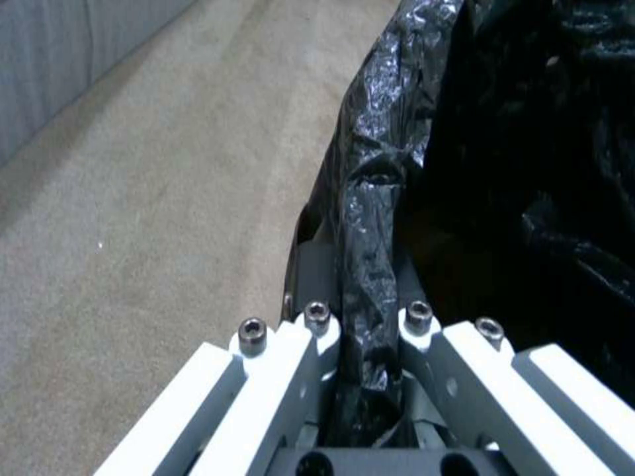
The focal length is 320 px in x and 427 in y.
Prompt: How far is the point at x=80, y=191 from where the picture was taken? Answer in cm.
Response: approx. 50.9 cm

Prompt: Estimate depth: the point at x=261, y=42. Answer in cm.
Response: approx. 92.8 cm

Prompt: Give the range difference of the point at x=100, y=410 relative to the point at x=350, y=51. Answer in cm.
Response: approx. -71.2 cm

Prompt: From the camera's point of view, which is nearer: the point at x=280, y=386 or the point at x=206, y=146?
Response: the point at x=280, y=386

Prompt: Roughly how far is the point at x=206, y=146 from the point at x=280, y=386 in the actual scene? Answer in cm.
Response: approx. 64.7 cm

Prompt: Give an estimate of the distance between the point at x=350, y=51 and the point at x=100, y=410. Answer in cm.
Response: approx. 102.1 cm

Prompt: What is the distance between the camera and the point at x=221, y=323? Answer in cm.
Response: approx. 49.1 cm

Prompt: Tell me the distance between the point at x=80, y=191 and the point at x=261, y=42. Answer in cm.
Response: approx. 59.6 cm

